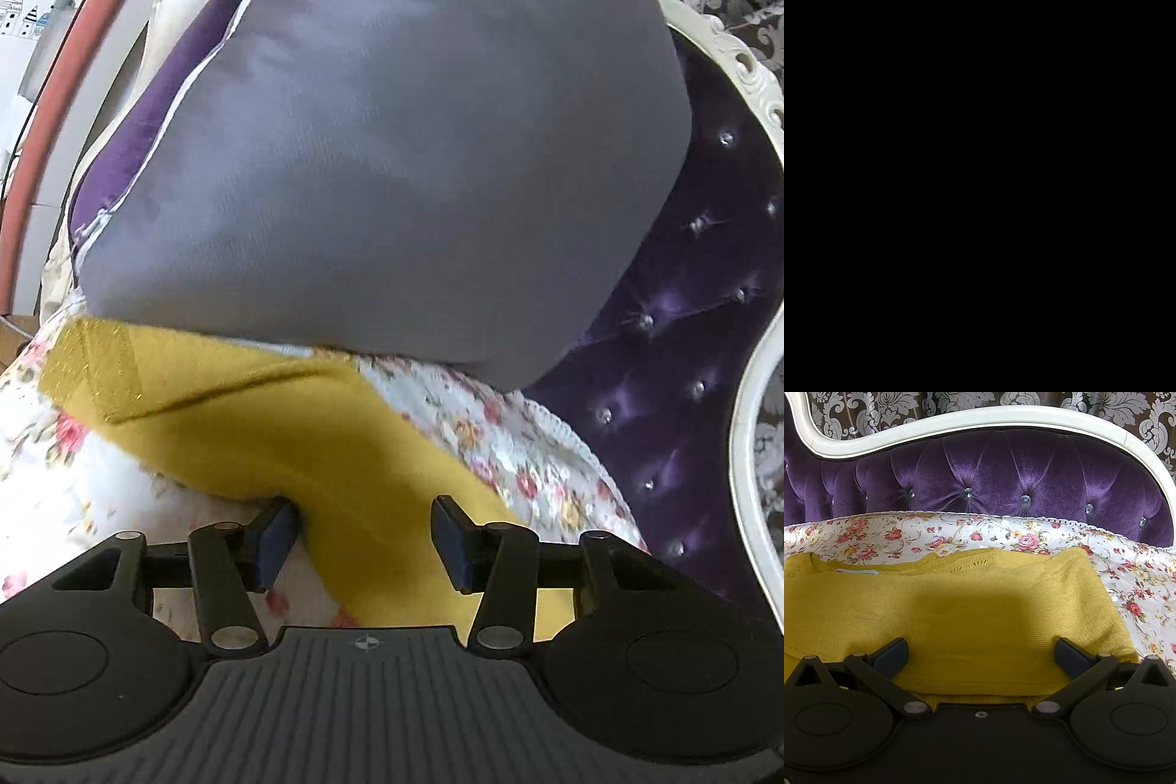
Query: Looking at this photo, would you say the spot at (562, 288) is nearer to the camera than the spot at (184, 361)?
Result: no
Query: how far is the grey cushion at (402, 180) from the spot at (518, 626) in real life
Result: The distance is about 15.4 cm.
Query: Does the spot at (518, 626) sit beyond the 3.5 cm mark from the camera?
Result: yes
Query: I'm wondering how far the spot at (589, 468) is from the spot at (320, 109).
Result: roughly 39.8 cm
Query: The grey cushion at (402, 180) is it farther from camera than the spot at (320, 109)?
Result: yes
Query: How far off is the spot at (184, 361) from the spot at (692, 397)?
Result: Close to 50.9 cm.
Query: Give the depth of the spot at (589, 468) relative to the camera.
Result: 41.5 cm, roughly.
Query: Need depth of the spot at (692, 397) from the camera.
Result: The spot at (692, 397) sits about 43.3 cm away.
